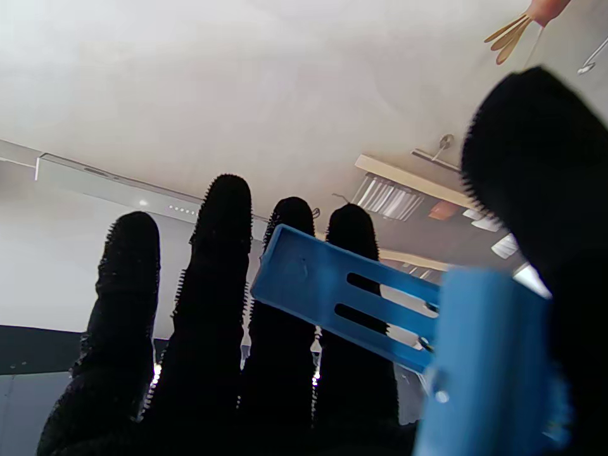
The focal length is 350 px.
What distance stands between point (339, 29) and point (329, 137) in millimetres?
184

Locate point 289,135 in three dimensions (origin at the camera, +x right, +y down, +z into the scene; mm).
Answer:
(-30, -173, 651)

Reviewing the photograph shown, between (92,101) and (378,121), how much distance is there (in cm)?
50.8

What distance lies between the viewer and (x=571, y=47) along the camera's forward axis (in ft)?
2.238

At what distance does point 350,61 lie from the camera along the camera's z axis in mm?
592

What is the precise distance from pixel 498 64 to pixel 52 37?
2.445 ft

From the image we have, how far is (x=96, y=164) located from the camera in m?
0.596

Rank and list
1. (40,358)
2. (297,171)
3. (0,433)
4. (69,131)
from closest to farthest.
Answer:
(69,131)
(297,171)
(0,433)
(40,358)

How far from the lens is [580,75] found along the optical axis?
72.8 centimetres

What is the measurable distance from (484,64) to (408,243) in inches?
16.97

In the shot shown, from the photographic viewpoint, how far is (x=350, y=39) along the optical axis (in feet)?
1.869

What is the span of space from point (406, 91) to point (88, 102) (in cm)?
55.2

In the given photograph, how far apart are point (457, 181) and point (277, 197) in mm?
415

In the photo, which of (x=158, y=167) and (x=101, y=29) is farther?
(x=158, y=167)

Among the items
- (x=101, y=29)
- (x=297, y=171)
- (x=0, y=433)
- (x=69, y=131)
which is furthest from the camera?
(x=0, y=433)

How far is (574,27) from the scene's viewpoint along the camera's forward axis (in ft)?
2.159

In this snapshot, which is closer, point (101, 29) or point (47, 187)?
point (101, 29)

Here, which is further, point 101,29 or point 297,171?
point 297,171

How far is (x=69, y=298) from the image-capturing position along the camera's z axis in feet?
2.584

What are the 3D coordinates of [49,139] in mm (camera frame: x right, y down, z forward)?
(-438, -153, 547)

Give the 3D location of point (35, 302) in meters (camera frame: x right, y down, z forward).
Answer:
(-0.650, 0.181, 0.768)

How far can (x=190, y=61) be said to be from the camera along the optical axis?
0.531m

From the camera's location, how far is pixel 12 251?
661 millimetres
